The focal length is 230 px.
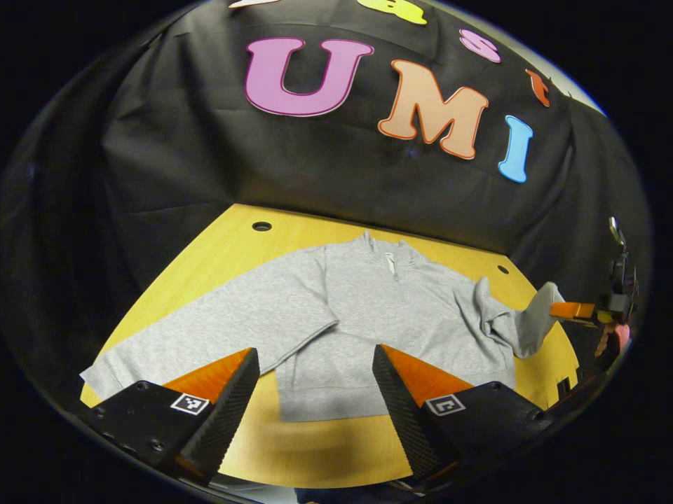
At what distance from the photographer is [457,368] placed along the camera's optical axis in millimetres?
279

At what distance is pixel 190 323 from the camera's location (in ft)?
0.871

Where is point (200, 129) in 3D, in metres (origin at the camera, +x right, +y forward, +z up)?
(-0.367, 0.451, 0.396)

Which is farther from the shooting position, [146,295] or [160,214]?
[160,214]

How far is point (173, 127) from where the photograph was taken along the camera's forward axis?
40.2 cm

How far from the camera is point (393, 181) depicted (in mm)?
591

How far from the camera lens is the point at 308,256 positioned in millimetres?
471

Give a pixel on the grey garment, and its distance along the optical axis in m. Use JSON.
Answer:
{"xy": [389, 315], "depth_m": 0.387}

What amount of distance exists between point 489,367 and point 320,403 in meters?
0.305

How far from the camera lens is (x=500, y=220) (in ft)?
2.085

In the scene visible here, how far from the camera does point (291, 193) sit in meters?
0.622

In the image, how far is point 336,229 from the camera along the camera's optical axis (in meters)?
0.633

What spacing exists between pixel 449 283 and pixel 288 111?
2.063 feet

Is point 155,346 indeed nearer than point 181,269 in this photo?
Yes

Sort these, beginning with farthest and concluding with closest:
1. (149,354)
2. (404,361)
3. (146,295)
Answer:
(146,295) → (149,354) → (404,361)

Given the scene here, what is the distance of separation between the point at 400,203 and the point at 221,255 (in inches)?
20.06

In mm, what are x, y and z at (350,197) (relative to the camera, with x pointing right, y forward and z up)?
(43, 627, 177)

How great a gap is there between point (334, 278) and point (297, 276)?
0.250 feet
